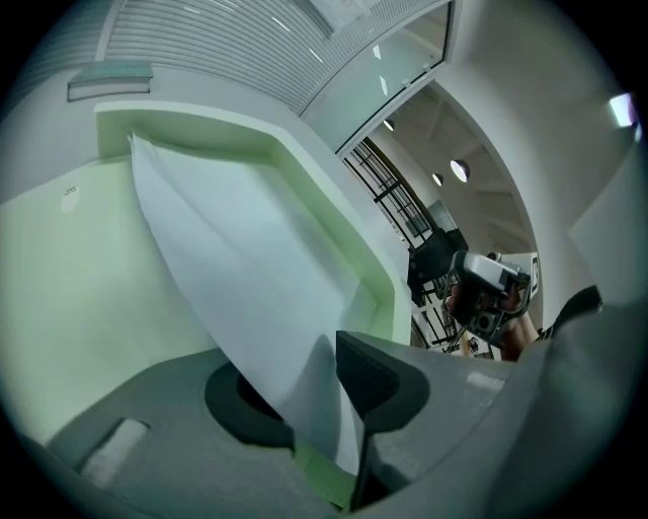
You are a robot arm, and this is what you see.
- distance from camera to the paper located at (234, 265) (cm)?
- Close to 11.7 centimetres.
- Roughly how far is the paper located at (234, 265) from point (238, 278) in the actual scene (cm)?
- It's about 1.2 centimetres.
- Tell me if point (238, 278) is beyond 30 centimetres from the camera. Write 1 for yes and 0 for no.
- 0
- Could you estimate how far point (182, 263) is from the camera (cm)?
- Somewhere near 8.9 centimetres.
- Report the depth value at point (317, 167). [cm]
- Roughly 18.7 centimetres from the viewpoint.
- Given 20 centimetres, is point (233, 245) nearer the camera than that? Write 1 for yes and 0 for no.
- 1
